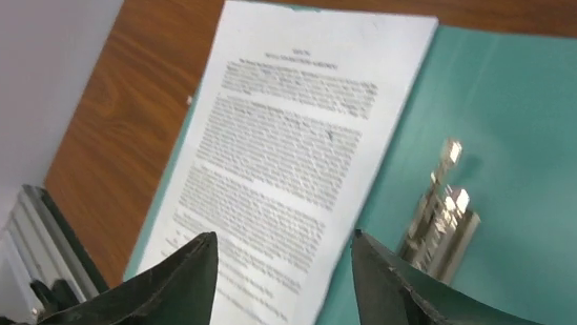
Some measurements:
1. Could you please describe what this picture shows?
A white page of printed text lies on a teal folder with a metal clip, on a brown wooden surface, with two dark gripper fingers at the bottom of the view.
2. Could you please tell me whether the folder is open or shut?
Open.
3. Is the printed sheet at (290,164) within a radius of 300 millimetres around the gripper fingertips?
Yep.
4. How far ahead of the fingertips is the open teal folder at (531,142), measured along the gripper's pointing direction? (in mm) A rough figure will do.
81 millimetres.
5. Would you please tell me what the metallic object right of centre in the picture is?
It is a metal clip mechanism attached to the folder.
